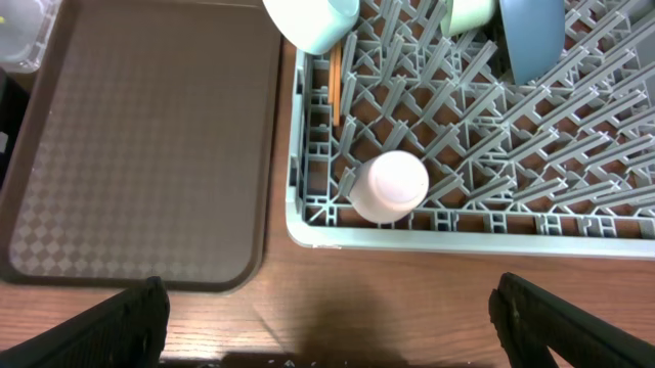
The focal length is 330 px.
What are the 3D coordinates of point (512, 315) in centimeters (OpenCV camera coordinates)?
(4.9, 3.5, 8.7)

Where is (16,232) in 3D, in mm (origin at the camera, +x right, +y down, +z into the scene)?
(-344, 56, 368)

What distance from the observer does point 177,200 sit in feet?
1.274

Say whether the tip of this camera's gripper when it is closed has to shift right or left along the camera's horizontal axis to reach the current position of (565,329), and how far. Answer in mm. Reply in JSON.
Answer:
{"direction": "right", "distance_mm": 50}

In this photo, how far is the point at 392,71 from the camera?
0.414 metres

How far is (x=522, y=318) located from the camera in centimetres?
8.2

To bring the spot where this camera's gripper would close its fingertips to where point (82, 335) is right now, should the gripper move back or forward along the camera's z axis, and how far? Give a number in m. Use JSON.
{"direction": "back", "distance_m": 0.032}

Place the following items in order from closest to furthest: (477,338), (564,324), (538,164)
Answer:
1. (564,324)
2. (477,338)
3. (538,164)

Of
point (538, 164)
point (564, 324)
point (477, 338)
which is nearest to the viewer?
point (564, 324)

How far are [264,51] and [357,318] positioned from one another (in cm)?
35.7

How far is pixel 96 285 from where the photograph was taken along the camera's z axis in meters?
0.357

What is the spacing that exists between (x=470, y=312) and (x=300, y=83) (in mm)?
314

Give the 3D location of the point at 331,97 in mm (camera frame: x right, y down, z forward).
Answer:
(8, -106, 416)

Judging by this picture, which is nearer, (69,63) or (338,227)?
(338,227)

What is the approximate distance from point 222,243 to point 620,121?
52.7 centimetres

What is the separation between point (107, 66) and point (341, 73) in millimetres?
306

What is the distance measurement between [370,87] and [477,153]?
15.3cm

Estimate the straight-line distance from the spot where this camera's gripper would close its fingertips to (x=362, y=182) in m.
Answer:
0.222

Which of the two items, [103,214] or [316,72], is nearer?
[103,214]

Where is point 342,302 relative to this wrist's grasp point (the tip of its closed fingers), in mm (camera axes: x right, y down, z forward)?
(20, 98, 273)

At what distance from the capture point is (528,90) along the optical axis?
1.431 ft

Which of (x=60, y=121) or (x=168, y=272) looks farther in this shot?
(x=60, y=121)

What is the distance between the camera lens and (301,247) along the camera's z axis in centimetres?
38.1

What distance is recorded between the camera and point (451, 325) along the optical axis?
366mm

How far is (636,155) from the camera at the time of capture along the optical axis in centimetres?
40.9

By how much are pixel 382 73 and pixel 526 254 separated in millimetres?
273

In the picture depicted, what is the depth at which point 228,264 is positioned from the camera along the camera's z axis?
372 millimetres
